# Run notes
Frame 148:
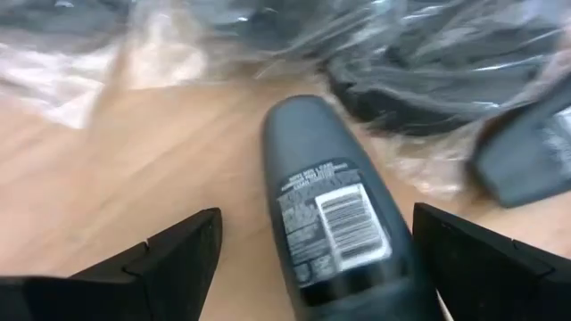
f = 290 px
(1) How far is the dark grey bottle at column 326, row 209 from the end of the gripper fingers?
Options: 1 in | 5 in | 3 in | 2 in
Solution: 1 in
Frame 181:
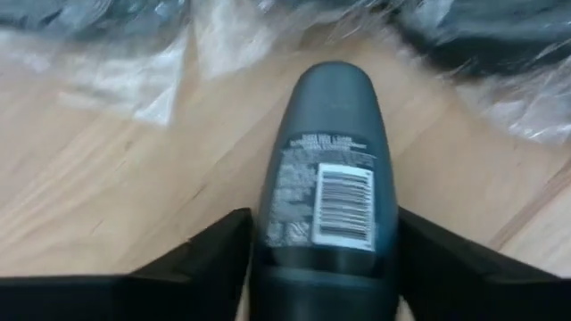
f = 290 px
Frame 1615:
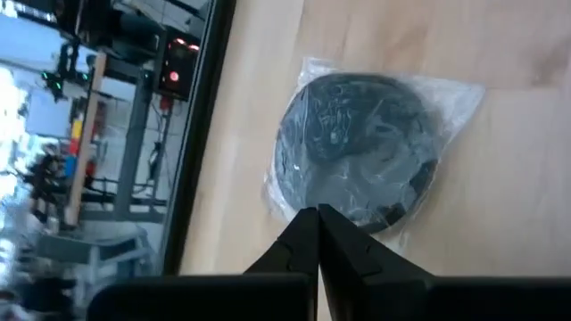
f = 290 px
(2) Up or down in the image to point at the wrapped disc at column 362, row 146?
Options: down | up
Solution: up
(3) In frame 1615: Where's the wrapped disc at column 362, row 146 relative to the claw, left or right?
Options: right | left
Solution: right
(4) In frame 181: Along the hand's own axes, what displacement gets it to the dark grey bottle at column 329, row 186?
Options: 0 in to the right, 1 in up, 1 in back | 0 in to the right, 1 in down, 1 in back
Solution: 0 in to the right, 1 in up, 1 in back
